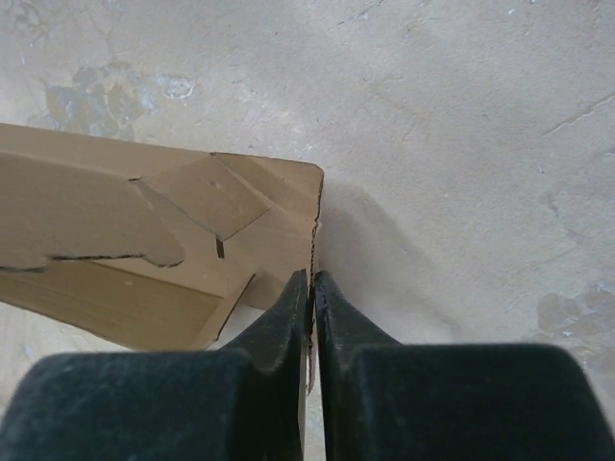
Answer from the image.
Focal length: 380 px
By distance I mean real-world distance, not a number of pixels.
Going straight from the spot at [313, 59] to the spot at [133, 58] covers 118 millimetres.
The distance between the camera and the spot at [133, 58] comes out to 233 millimetres.
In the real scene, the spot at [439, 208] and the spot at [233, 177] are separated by 101 millimetres, point to point.
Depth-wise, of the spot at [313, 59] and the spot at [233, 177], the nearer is the spot at [233, 177].
